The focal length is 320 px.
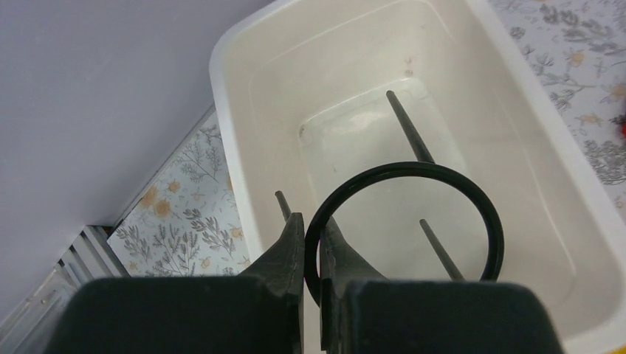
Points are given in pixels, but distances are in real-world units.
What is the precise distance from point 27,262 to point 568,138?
0.702m

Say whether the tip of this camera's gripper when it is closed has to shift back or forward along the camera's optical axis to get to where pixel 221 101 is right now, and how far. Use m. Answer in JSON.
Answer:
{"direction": "forward", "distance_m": 0.134}

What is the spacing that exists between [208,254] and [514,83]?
0.411 metres

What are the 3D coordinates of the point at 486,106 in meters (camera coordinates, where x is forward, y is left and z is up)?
(0.275, -0.148, 0.064)

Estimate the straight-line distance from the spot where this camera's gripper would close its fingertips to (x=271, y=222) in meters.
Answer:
0.123

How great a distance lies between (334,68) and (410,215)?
0.200 m

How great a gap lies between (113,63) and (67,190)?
206 mm

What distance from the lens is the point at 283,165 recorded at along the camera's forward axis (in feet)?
1.155

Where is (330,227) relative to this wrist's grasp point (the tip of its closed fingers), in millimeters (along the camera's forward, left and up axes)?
(-31, -6, 1)

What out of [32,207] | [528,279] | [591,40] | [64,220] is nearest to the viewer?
[528,279]

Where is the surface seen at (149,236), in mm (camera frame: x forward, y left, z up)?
(490, 257, -86)

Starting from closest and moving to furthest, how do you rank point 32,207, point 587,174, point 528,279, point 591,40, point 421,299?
point 421,299
point 587,174
point 528,279
point 591,40
point 32,207

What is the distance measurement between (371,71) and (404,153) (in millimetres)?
113

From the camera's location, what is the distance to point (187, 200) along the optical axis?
484 millimetres

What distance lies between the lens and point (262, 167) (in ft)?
0.967

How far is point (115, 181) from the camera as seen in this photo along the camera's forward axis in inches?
20.08

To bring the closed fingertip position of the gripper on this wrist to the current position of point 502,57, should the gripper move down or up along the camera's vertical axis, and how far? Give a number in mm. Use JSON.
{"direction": "up", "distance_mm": 106}

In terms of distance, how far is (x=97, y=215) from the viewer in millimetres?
533

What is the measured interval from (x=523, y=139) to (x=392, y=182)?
0.181 metres

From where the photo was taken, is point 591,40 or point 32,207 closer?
point 591,40

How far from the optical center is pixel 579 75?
1.216 feet

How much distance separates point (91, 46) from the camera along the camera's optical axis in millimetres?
376

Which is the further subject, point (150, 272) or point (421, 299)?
point (150, 272)

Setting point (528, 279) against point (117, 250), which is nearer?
point (528, 279)

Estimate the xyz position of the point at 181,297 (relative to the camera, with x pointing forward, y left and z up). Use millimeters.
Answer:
(32, 14, -12)

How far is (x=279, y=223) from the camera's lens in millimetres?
277

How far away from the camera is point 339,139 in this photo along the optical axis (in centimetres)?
43.7
